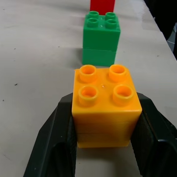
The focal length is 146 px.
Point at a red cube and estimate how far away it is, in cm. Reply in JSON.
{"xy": [102, 5], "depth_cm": 17.4}
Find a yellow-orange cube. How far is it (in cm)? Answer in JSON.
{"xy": [106, 110], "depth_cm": 6.6}
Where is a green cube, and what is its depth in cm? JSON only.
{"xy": [101, 37], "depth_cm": 11.8}
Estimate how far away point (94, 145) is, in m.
0.08
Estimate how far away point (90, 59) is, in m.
0.13
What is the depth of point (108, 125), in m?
0.07
